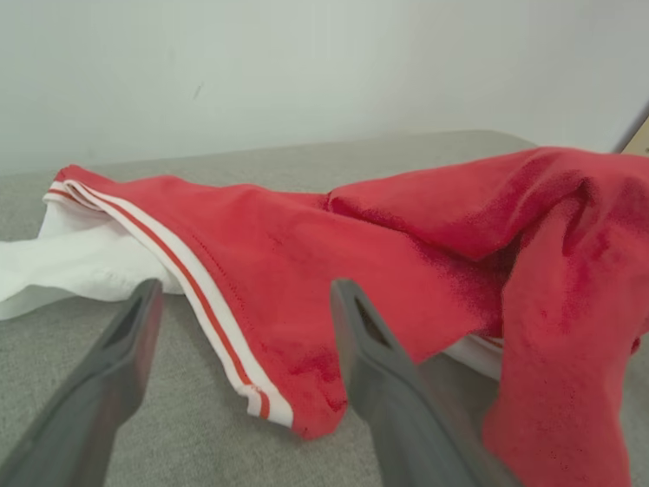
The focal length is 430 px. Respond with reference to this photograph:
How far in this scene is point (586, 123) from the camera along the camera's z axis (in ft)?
3.553

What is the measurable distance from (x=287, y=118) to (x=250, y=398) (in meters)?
0.451

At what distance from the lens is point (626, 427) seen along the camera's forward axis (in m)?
0.223

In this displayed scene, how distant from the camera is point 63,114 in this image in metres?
0.367

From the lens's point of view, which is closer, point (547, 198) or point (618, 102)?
point (547, 198)

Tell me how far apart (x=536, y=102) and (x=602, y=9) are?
18.1cm

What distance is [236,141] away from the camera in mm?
515

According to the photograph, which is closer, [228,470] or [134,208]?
[228,470]

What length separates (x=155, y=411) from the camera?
14.6cm

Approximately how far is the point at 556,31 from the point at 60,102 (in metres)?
0.795

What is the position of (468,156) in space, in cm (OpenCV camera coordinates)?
(14.6, -9.0, 47.5)

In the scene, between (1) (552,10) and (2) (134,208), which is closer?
(2) (134,208)

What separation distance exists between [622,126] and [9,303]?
4.669ft

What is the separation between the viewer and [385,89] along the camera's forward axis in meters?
0.625

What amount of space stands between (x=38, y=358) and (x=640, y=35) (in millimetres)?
1219

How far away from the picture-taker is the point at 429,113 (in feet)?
2.344

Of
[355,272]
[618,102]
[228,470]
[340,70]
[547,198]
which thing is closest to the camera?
[228,470]

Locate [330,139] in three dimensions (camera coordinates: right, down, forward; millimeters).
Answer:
(6, -147, 613)

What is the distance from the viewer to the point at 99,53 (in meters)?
0.358

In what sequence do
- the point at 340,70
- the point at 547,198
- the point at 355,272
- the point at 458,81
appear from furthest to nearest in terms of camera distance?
the point at 458,81, the point at 340,70, the point at 355,272, the point at 547,198

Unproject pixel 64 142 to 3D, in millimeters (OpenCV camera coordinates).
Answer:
(-256, -101, 381)

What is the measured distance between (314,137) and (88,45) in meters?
0.315

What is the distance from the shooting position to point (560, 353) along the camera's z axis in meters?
0.152
